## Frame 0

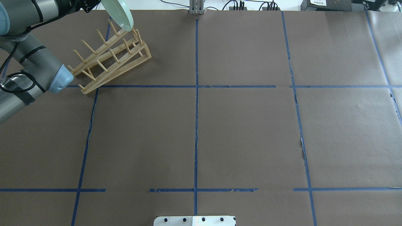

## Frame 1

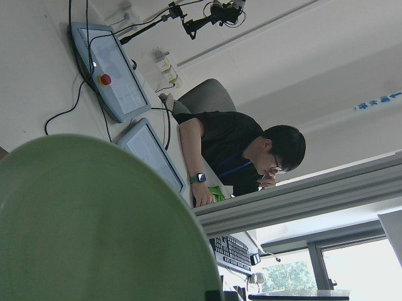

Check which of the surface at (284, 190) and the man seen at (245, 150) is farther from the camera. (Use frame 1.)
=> The man seen at (245, 150) lies farther out.
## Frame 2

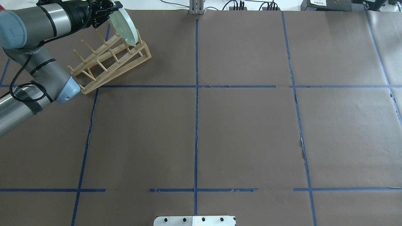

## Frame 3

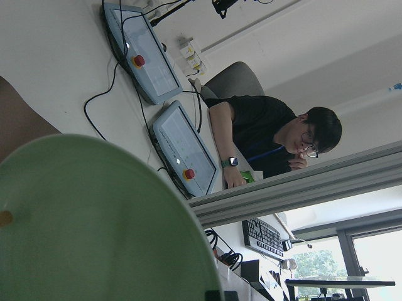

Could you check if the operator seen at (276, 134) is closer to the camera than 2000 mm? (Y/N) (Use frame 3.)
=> Y
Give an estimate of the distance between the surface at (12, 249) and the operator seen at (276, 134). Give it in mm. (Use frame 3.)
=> My estimate is 1295 mm.
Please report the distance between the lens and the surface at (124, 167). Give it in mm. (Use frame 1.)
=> The depth is 198 mm.
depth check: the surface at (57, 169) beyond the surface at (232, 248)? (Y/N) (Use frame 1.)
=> N
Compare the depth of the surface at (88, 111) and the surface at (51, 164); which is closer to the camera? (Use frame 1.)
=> The surface at (51, 164) is nearer.
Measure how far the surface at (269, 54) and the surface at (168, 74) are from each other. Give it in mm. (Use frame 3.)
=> It comes to 1655 mm.
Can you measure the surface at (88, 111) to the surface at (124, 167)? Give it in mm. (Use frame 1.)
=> Roughly 644 mm in a straight line.
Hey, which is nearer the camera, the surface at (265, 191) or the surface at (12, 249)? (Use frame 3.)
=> The surface at (12, 249) sits closer.
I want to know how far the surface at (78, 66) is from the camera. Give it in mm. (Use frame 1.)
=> 794 mm, roughly.
